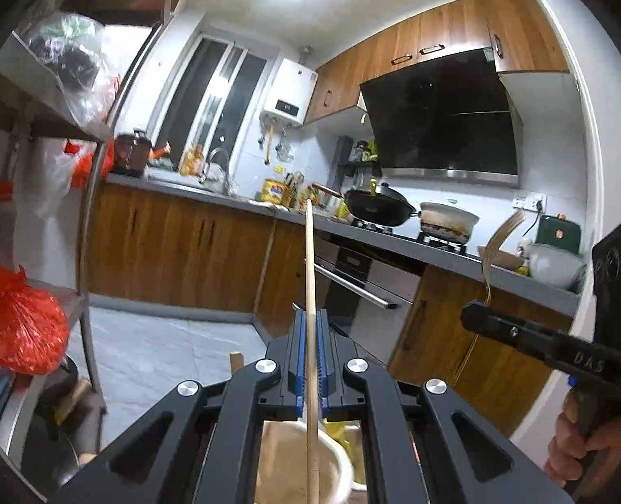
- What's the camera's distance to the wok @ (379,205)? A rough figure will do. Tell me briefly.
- The camera is 43 inches from the wok @ (379,205).
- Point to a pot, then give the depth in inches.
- (448,225), 31 inches
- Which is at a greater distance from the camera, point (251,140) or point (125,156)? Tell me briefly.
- Point (251,140) is the more distant one.
